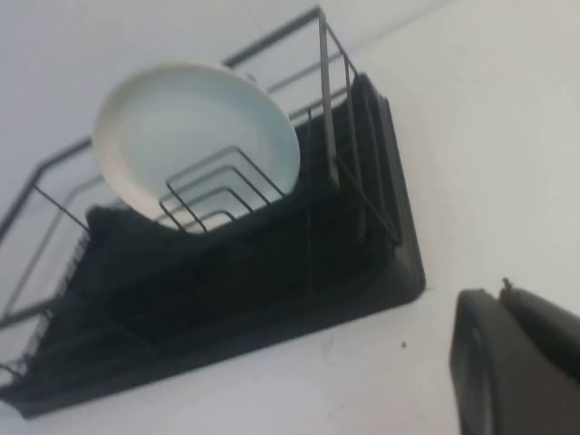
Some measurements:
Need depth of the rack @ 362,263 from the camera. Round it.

Roughly 39 cm from the viewpoint.

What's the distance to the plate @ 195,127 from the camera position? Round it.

Estimated at 49 cm.

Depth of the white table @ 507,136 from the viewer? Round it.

46 cm or so.

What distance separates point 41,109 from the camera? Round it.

The camera is 80 cm from point 41,109.

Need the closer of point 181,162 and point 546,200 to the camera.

I'd say point 546,200.

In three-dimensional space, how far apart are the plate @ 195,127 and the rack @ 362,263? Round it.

I get 21 cm.

